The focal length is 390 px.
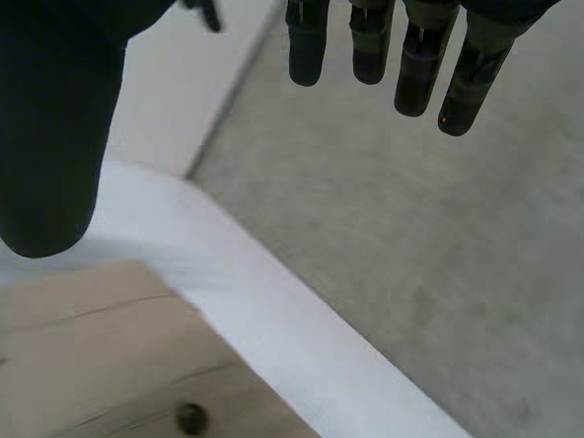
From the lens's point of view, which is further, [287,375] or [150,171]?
[150,171]

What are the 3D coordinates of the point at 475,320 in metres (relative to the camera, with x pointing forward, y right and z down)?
(0.551, 0.263, 0.144)

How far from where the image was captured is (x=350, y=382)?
529mm

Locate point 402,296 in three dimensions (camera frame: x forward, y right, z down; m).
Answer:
(0.614, 0.175, 0.122)

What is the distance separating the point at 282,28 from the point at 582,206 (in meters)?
0.651

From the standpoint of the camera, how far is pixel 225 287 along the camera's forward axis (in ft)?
1.950

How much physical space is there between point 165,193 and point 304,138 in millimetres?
300

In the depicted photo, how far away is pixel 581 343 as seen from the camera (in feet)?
1.579

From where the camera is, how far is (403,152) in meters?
0.645

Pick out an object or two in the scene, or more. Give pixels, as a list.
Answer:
- small dark button (188, 419)

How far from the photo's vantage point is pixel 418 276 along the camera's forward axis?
1.985 feet

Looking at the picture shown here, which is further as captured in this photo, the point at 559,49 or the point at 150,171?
the point at 150,171

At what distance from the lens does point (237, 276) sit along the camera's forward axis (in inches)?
25.11

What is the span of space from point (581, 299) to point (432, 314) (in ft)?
0.616

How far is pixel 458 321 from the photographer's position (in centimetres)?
56.4

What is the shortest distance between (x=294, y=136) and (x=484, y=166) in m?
0.358

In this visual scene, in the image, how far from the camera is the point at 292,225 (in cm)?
74.9
